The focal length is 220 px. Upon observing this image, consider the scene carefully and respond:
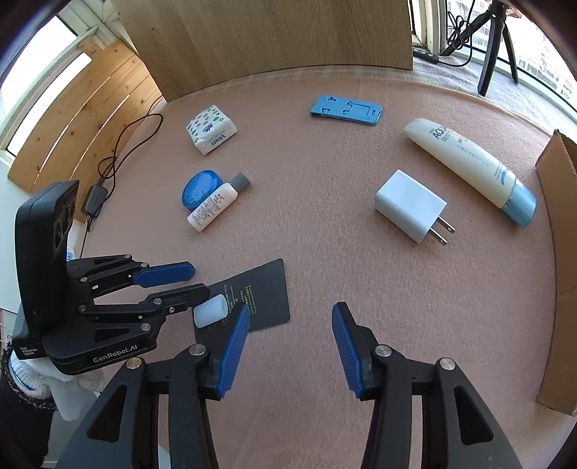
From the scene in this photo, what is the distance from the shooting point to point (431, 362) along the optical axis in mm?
118

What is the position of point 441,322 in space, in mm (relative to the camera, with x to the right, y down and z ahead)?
(108, 51, 125)

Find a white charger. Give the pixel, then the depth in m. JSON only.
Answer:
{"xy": [407, 205], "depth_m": 0.137}

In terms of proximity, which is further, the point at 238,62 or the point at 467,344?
the point at 238,62

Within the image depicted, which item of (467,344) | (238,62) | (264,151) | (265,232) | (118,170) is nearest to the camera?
(467,344)

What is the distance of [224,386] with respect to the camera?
67 mm

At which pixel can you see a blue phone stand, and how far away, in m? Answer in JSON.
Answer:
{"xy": [346, 109], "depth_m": 0.205}

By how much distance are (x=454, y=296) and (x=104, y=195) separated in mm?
575

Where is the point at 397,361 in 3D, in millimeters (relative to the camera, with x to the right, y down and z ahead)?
(40, 41, 68)

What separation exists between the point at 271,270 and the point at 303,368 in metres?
0.082

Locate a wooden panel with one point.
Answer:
[271, 32]

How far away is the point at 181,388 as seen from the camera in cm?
5.4

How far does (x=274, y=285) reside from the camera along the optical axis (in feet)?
0.569

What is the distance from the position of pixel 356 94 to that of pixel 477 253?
0.225m

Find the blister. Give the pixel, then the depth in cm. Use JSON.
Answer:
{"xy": [211, 310], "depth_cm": 17.5}

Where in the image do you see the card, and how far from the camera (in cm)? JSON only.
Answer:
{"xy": [263, 292], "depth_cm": 17.5}

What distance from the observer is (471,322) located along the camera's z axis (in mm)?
116

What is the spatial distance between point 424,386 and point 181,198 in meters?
0.284

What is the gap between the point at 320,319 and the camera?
15.5 cm

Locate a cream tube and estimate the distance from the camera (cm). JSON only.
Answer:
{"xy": [465, 162], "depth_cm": 13.0}

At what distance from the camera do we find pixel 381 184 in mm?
172

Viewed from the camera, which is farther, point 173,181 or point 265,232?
point 173,181

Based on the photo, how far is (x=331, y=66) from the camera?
0.850 feet
